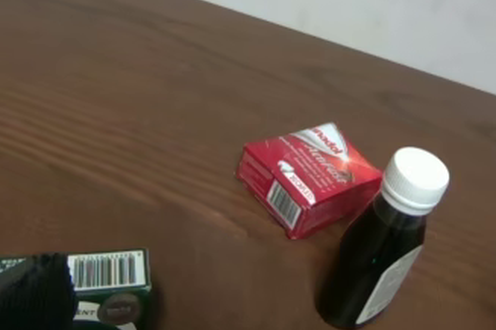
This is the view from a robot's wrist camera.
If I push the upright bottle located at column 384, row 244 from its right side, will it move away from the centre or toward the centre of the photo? toward the centre
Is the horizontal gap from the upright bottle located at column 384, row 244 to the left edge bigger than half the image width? yes
